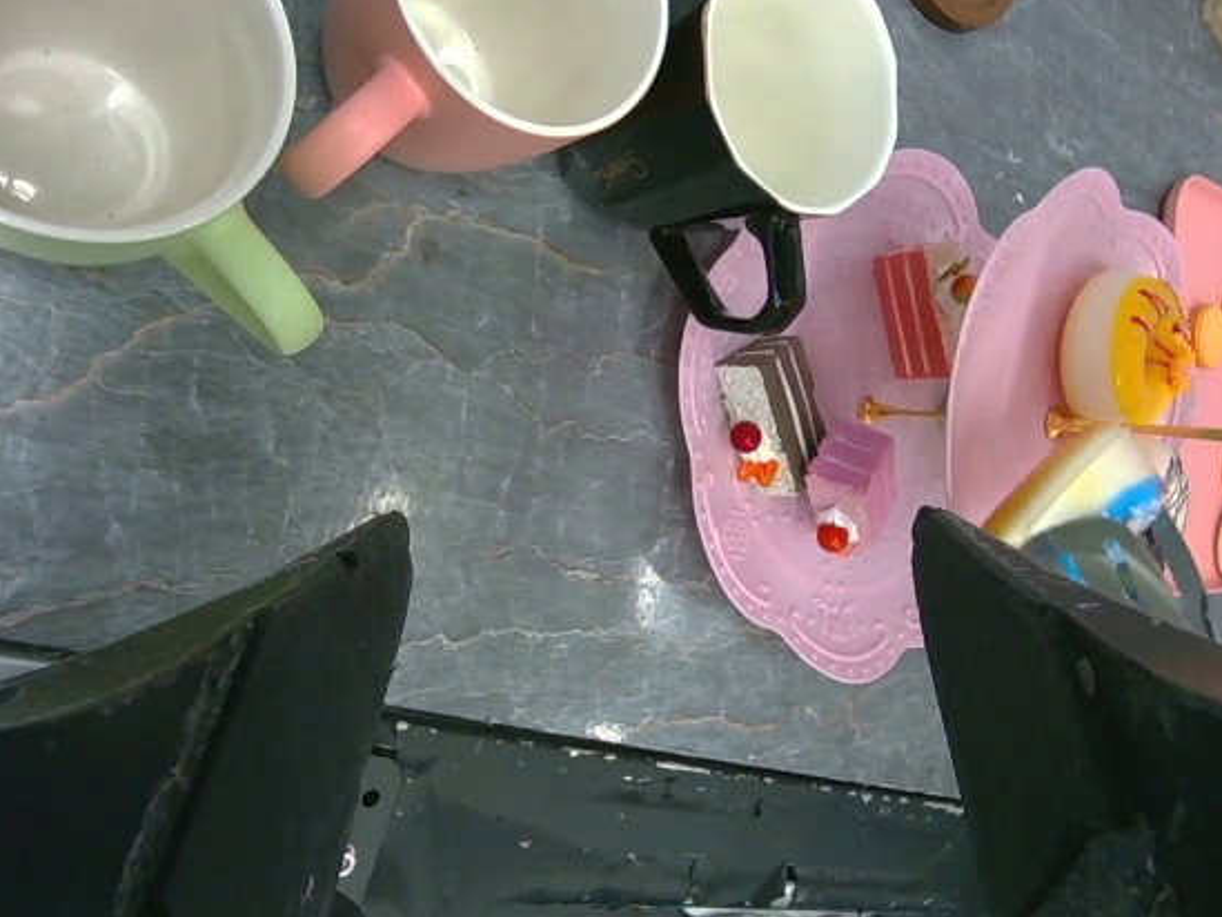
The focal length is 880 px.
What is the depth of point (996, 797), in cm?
11.2
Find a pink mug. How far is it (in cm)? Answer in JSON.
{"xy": [495, 18], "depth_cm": 30.1}
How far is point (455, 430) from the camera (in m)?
0.324
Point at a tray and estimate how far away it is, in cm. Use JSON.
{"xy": [846, 615], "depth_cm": 43.6}
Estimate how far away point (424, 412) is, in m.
0.317
